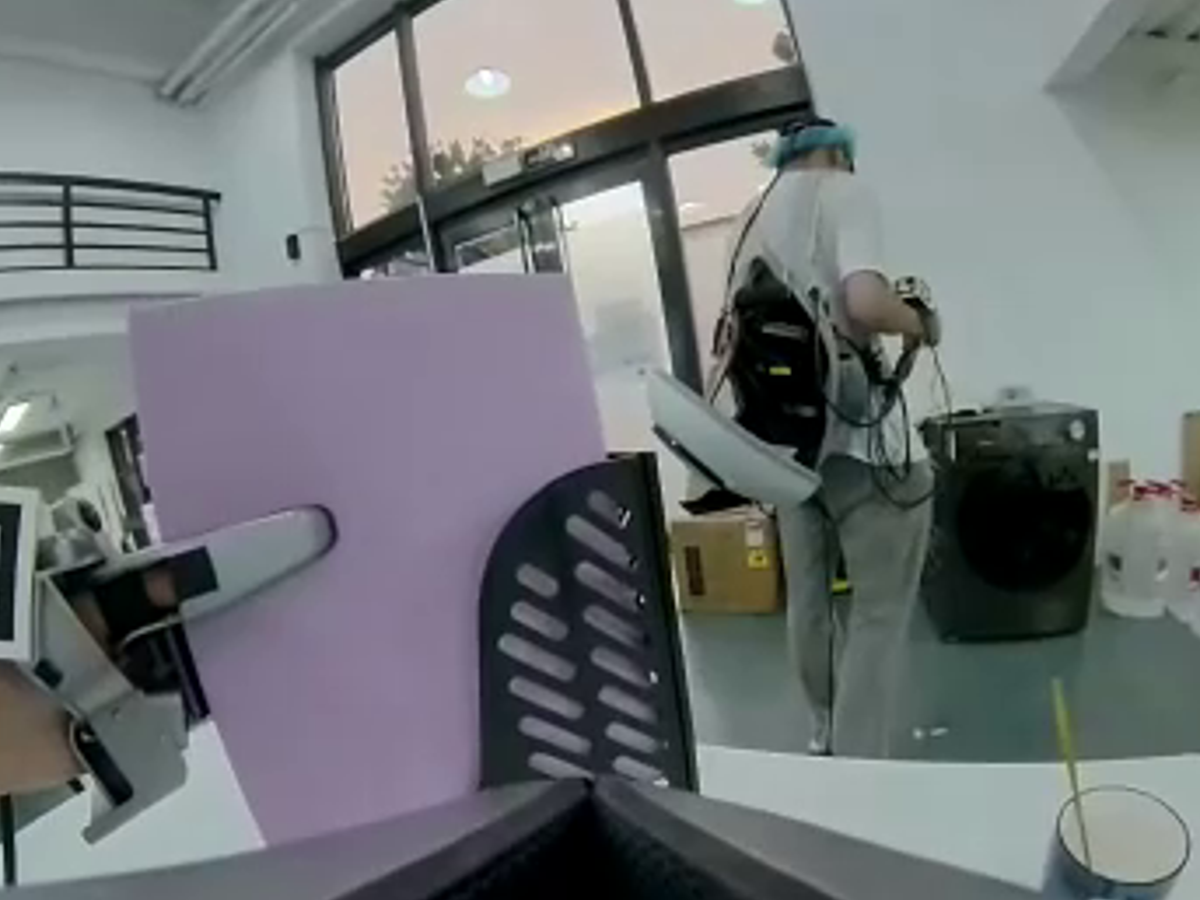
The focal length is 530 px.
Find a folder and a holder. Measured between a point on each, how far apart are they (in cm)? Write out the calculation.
Folder: at (365, 562), depth ≈ 25.1 cm
Holder: at (589, 628), depth ≈ 27.8 cm
Difference in the image plane ≈ 11.8 cm
Depth difference = 27.8 - 25.1 = 2.7 cm
Distance = √(difference in the image plane² + depth difference²) = √(11.8² + 2.7²) = 12.1 cm
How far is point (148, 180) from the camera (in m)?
3.30
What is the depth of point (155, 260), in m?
3.46
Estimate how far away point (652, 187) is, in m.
2.88
